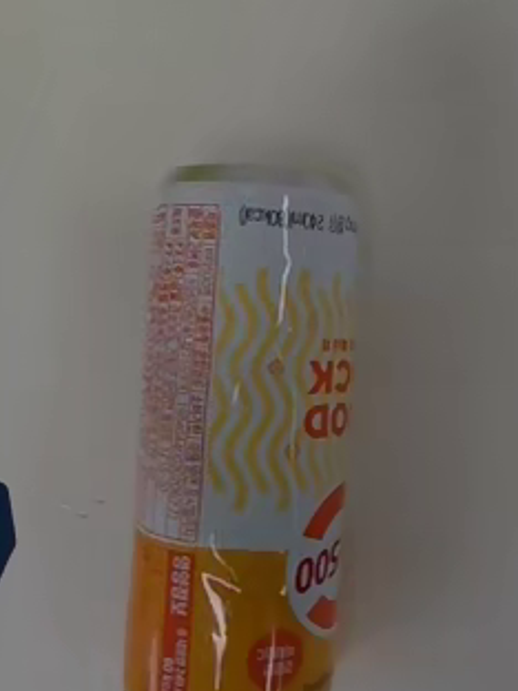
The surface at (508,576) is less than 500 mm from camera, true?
Yes
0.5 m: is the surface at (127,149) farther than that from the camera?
No
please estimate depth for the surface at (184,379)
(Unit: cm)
That's 20.3 cm.
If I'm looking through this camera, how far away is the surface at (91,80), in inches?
Maybe 10.6 in.
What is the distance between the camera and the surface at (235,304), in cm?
That's 19.8 cm.
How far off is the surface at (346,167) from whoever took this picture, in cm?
Somewhere near 24.0 cm.
